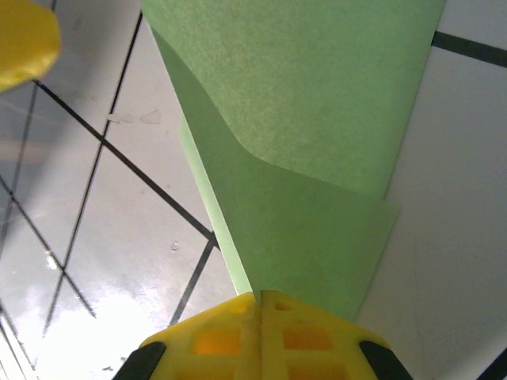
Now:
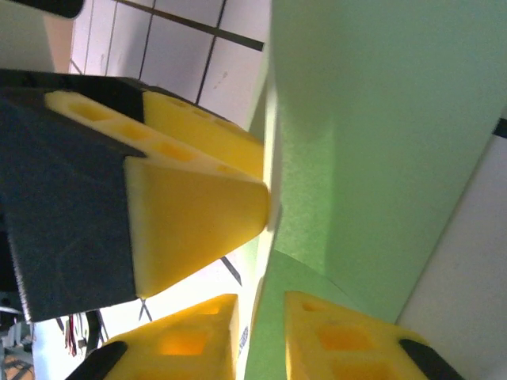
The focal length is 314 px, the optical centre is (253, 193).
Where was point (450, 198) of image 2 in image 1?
[402, 105]
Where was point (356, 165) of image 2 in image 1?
[316, 85]
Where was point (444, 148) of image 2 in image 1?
[397, 62]
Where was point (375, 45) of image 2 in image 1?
out of view
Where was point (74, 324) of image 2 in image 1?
out of view
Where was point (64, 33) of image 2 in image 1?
out of view
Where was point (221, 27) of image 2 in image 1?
out of view
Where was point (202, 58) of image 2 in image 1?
out of view
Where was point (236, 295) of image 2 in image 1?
on the gripper
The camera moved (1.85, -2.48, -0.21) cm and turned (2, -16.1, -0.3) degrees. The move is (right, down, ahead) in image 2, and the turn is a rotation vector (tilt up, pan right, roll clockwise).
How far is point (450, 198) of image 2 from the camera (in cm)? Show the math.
Same point in image 1: (402, 105)
Lens distortion: small
Without the rotation = (402, 105) rotated by (-2, 16.1, 0.3) degrees = (529, 101)
Shift in y = 101 - 198 = -97 px
Pixels from centre = 101 - 193 = -92 px
Depth = (focal length * move down - pixels from centre * move ahead) / shift = (314 * (-2.48) - (-92) * (-0.21)) / (-97) = (-778.72 - 19.32) / (-97) = -798.04 / (-97) = 8.2 cm
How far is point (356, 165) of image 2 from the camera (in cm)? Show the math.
Same point in image 1: (316, 85)
Lens distortion: small
Without the rotation = (316, 85) rotated by (-2, 16.1, 0.3) degrees = (415, 87)
Shift in y = 87 - 165 = -78 px
Pixels from centre = 87 - 193 = -106 px
Depth = (focal length * move down - pixels from centre * move ahead) / shift = (314 * (-2.48) - (-106) * (-0.21)) / (-78) = (-778.72 - 22.26) / (-78) = -800.98 / (-78) = 10.3 cm
